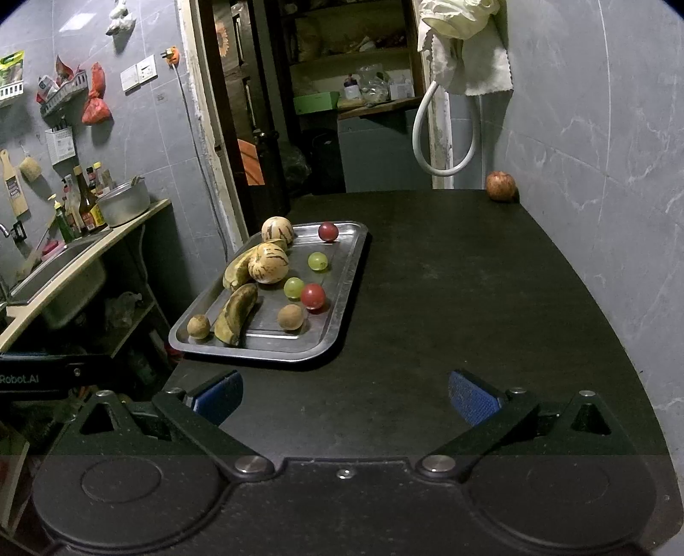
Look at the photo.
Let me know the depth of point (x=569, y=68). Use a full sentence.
The camera is separated from point (x=569, y=68) by 0.26 m.
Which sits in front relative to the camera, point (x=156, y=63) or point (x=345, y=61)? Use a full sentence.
For point (x=156, y=63) versus point (x=345, y=61), closer to the camera is point (x=156, y=63).
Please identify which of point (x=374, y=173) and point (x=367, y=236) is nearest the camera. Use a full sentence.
Between point (x=374, y=173) and point (x=367, y=236), the one more in the foreground is point (x=367, y=236).
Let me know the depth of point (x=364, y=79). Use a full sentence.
Point (x=364, y=79) has a depth from the camera of 1.78 m.
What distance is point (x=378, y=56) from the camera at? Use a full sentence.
Looking through the camera, point (x=378, y=56) is about 1.68 m away.
